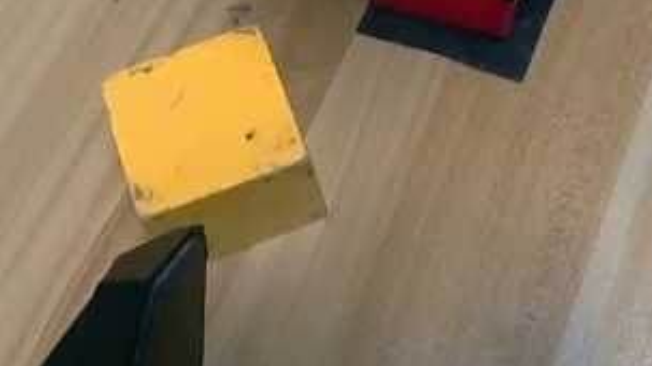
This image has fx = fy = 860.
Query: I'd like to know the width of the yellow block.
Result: 3.9 cm
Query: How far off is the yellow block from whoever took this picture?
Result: 19.1 cm
